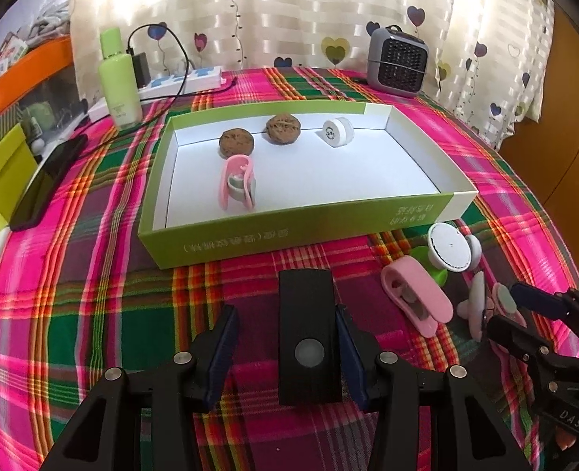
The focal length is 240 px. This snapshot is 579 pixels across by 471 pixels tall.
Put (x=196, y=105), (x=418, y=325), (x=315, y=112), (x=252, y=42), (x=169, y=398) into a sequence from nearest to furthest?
(x=169, y=398) → (x=418, y=325) → (x=315, y=112) → (x=196, y=105) → (x=252, y=42)

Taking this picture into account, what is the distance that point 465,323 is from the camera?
0.122 metres

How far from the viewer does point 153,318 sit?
0.117 meters

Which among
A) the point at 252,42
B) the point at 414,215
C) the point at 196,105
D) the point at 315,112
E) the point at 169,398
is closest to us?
the point at 169,398

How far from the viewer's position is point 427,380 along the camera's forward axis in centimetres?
6.3

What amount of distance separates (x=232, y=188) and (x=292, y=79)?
33.0cm

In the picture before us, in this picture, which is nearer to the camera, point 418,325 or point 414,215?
point 418,325

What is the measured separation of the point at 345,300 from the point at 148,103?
1.349 ft

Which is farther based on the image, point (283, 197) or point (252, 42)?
point (252, 42)

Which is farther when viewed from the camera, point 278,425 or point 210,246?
point 210,246

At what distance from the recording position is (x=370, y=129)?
25.4 centimetres

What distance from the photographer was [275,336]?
4.62 inches

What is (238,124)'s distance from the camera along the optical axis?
21.7cm

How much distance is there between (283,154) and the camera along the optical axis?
0.210 metres

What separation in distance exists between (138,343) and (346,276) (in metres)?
0.128

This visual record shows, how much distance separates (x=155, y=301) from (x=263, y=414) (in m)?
0.087

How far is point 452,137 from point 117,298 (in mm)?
442

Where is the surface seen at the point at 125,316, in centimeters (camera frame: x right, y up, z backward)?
(-9.8, -4.7, -11.5)

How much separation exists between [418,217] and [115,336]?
0.215m

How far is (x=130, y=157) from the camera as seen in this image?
0.693 ft

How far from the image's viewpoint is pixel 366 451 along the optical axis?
8.0 cm

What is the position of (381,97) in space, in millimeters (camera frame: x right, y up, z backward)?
(158, 240, -352)

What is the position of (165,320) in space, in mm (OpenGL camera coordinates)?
(-70, -47, -117)
